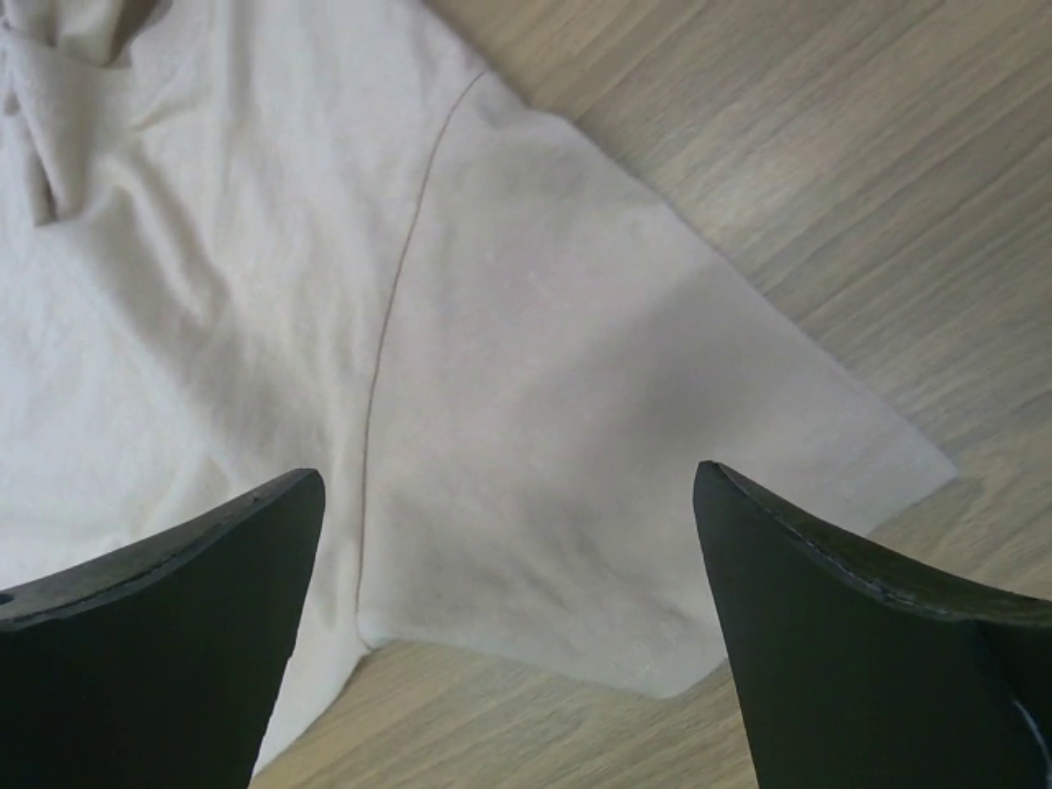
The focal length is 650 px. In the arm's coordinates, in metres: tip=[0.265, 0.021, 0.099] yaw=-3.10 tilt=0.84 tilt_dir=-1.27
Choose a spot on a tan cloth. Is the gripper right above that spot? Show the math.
Tan cloth: at (298, 242)
Going straight down, the gripper lands at: (577, 440)
Offset right in the image ≈ -0.104 m
Offset up in the image ≈ 0.072 m
Image right, in the arm's axes = (cos(yaw), sin(yaw)) = (cos(-3.10), sin(-3.10)) = (-0.999, -0.042)
Image up, in the arm's axes = (-sin(yaw), cos(yaw)) = (0.042, -0.999)
Move = offset right × image right + offset up × image up = -0.104 × (-0.999, -0.042) + 0.072 × (0.042, -0.999) = (0.107, -0.068) m
New position = tip + move = (0.265, 0.021) + (0.107, -0.068) = (0.372, -0.047) m
Distance to move = √(0.107² + (-0.068)²) = 0.127 m
Lined up (within 0.02 m)? 0.127 ≥ 0.02, so no
